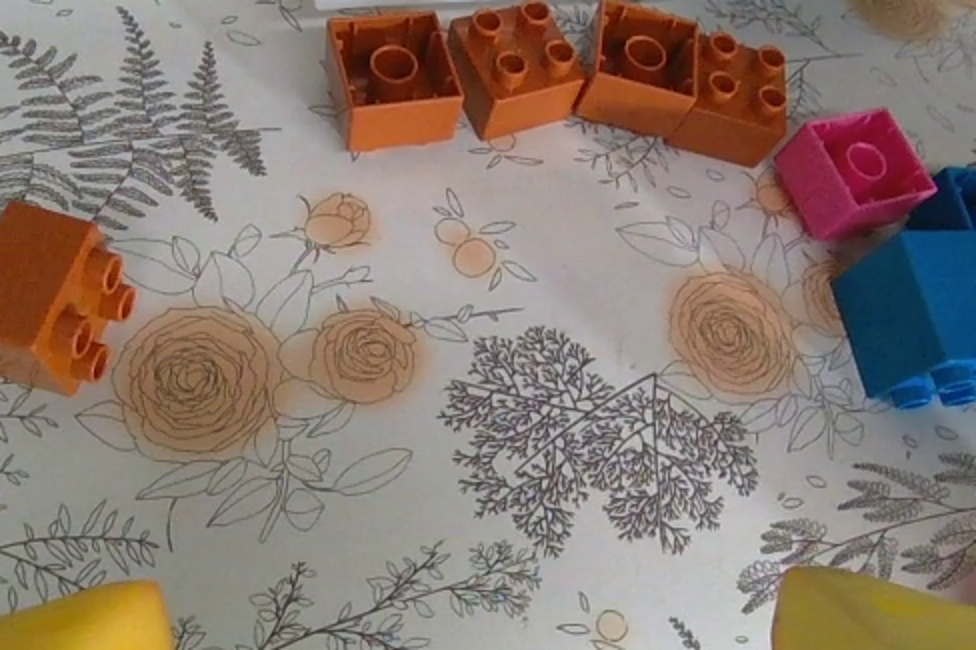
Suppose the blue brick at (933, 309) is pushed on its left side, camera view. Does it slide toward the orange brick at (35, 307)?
no
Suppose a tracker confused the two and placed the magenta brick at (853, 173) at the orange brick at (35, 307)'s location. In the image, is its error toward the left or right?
left
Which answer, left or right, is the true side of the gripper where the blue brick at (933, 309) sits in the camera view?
right
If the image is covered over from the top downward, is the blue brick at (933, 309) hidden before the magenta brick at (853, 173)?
no
